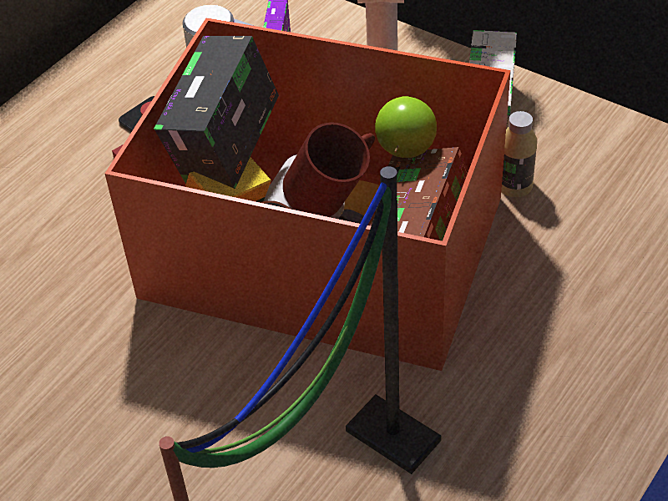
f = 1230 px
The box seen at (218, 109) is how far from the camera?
4.6 feet
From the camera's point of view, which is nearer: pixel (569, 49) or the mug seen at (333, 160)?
the mug seen at (333, 160)
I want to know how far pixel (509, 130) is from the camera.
5.2 feet
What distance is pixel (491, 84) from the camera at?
4.9 feet
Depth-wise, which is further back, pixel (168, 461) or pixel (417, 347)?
pixel (417, 347)
